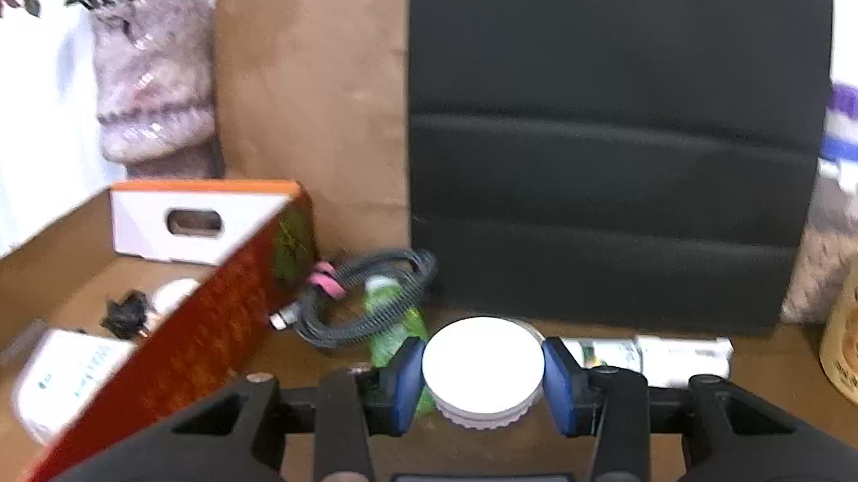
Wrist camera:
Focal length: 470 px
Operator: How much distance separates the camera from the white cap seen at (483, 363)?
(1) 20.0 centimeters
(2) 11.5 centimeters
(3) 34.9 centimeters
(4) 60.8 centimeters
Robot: 2
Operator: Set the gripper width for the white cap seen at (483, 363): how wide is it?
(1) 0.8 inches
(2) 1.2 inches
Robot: 2
